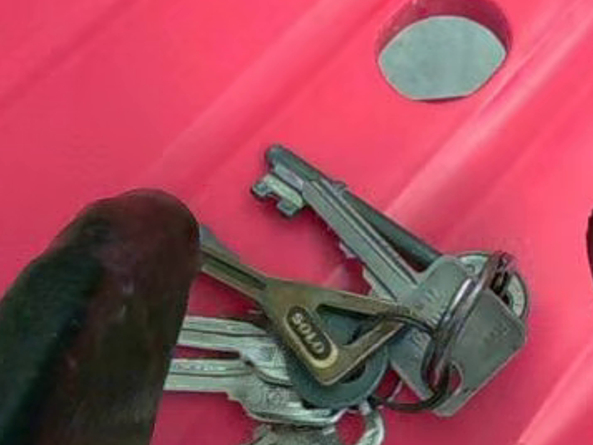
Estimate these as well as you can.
Depth reading at the keys at column 341, row 349? [mm]
=> approximately 120 mm
the depth at the spot at pixel column 299, row 196? [mm]
=> approximately 142 mm
What's the distance to the spot at pixel column 404, row 391 from the camera position? [mm]
=> approximately 124 mm
Work out how far the spot at pixel column 27, row 30 is from the camera's viewpoint. [mm]
=> approximately 172 mm
How far off is the spot at pixel column 372, row 389 from whoever took this picture? [mm]
=> approximately 121 mm
